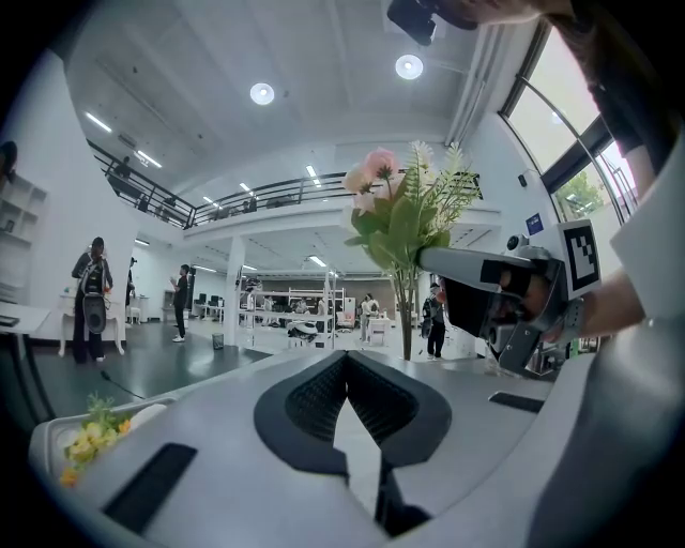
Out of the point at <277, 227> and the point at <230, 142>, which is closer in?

point at <277, 227>

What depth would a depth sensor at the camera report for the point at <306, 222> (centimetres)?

280

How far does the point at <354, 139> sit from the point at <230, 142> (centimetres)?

376

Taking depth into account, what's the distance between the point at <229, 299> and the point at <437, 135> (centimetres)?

584

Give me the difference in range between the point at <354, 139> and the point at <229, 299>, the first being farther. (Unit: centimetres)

94

